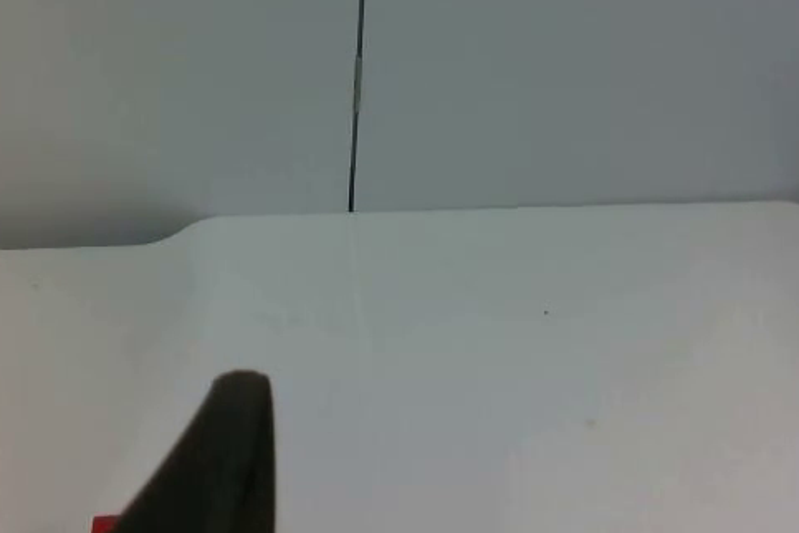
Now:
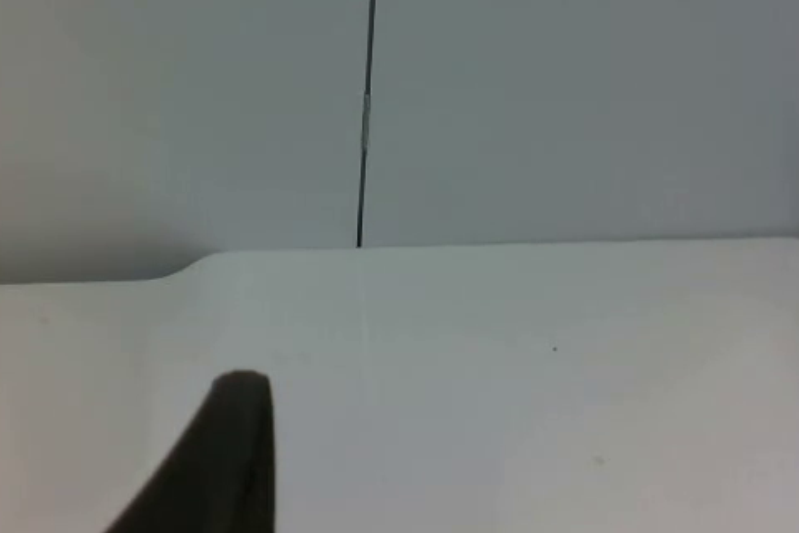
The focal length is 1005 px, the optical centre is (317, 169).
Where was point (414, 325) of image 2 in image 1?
[406, 291]
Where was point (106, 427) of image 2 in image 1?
[97, 395]
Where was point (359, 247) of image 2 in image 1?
[352, 211]
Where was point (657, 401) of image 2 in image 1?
[649, 367]
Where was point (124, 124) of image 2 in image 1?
[111, 91]
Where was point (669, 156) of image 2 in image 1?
[664, 120]
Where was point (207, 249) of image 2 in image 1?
[198, 215]
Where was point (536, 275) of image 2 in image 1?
[529, 240]
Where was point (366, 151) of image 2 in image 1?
[357, 117]
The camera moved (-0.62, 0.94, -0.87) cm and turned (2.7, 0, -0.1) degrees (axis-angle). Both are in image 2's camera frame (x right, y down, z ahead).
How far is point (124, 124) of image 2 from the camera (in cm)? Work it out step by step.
Same point in image 1: (111, 91)
Lens distortion: small
Corrected for the turn = (111, 91) rotated by (-2.7, 0, 0.1) degrees = (112, 138)
Shift in y = 138 - 124 = 14 px
Pixels from centre = 138 - 169 = -31 px
Depth = (focal length * move down - pixels from centre * move ahead) / shift = (1005 * 0.94 - (-31) * (-0.87)) / 14 = (944.7 - 26.97) / 14 = 917.73 / 14 = 65.6 cm
